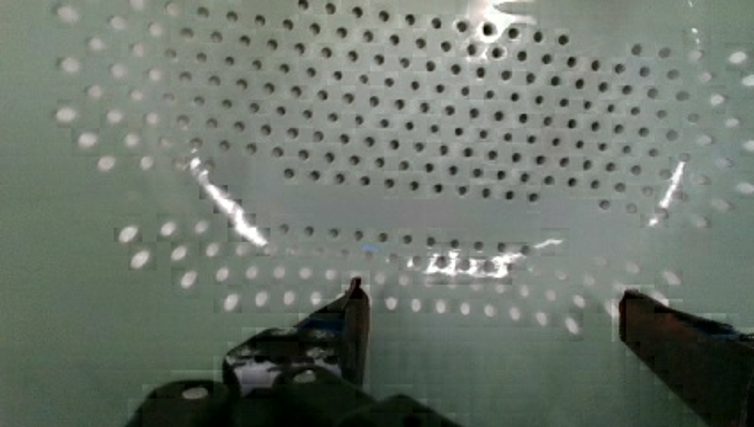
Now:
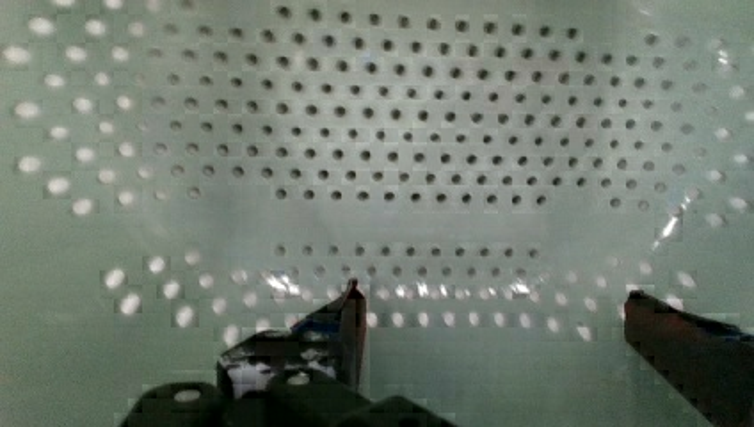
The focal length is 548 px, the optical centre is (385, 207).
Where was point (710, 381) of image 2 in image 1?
on the gripper
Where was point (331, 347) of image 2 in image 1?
on the gripper
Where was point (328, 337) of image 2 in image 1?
on the gripper
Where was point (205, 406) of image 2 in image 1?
on the gripper
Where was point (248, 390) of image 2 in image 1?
on the gripper
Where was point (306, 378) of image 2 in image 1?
on the gripper
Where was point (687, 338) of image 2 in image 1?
on the gripper
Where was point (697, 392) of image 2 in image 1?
on the gripper
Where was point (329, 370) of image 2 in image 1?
on the gripper
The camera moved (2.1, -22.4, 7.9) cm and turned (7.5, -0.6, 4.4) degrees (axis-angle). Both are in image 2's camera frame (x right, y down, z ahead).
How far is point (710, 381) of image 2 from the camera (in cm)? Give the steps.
In image 1: it moves with the camera, so can't triangulate
Estimated depth ≈ 12.9 cm
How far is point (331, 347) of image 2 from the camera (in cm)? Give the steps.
In image 1: it moves with the camera, so can't triangulate
Estimated depth ≈ 11.7 cm
